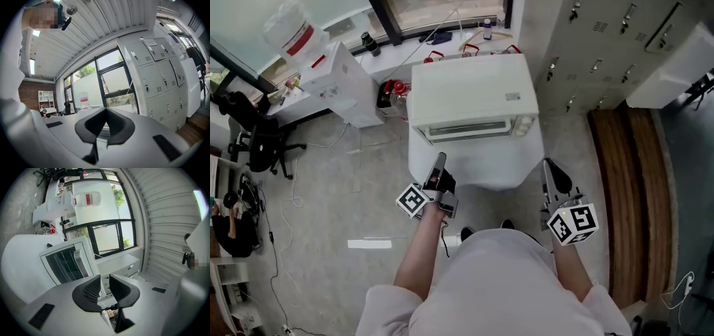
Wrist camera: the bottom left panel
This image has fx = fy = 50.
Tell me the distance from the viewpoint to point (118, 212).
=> 133.0 centimeters
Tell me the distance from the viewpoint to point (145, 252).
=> 152.0 centimeters
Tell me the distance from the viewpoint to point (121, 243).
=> 152.6 centimeters
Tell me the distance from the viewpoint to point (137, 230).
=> 149.8 centimeters
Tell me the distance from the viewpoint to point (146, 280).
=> 155.2 centimeters
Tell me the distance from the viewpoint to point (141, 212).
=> 116.2 centimeters
